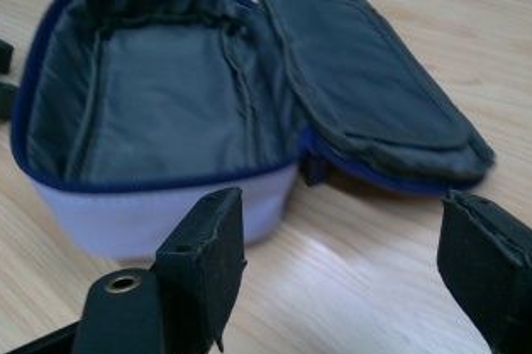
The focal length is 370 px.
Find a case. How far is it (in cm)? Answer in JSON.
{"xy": [163, 127], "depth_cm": 21.0}
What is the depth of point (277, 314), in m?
0.153
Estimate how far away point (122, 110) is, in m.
0.217
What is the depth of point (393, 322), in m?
0.149
